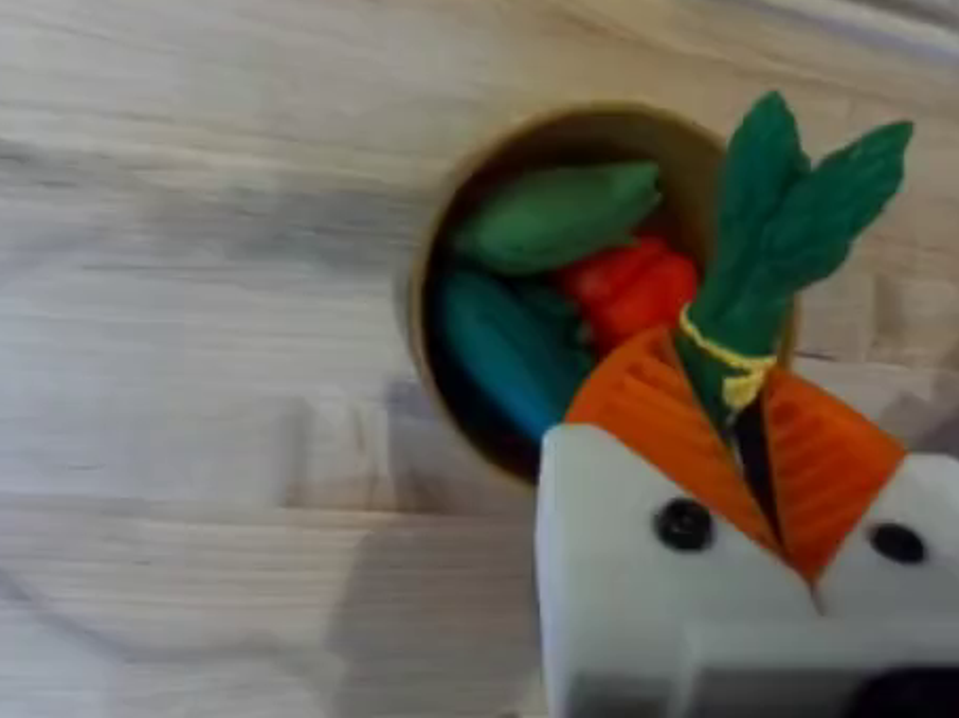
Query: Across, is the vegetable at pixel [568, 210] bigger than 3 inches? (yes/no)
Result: No.
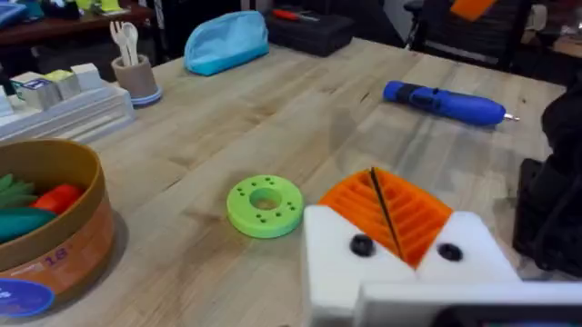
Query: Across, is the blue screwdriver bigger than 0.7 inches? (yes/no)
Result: Yes.
